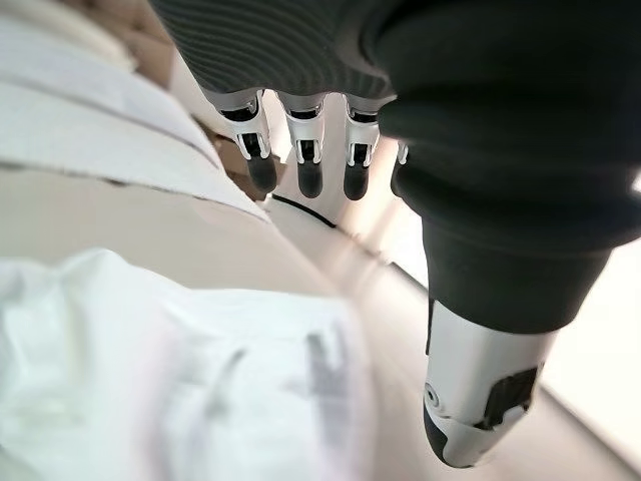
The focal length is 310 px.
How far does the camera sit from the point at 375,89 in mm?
78

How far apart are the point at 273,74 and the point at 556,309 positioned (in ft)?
0.284

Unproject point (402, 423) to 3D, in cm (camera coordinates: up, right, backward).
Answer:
(-12.6, 5.5, -23.9)

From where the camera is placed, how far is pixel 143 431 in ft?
0.477

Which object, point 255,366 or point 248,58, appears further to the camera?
point 255,366

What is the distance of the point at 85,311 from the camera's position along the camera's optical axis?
0.179 m

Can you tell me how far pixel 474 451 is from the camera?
0.428ft

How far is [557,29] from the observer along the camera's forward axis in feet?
0.125

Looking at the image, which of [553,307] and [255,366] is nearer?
[553,307]

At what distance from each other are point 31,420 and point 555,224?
200mm

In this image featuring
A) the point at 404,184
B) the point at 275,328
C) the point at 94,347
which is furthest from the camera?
the point at 275,328

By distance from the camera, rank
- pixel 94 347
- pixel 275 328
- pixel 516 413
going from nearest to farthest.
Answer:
pixel 516 413 → pixel 94 347 → pixel 275 328

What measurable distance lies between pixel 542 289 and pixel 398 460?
0.637 feet

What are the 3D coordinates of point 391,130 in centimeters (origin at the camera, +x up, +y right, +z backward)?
(2.7, 1.3, -6.7)

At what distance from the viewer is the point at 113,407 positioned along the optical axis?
0.488 ft

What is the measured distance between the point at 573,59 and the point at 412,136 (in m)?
0.025

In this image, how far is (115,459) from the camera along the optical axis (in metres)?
0.135

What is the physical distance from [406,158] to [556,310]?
4.8 centimetres

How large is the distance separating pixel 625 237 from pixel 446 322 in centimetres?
4.3

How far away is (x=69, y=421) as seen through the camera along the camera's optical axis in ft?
0.453

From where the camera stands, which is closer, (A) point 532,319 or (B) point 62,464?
(A) point 532,319

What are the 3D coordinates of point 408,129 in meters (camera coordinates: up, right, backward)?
(0.025, 0.015, -0.060)

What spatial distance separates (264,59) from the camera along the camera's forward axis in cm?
7.3
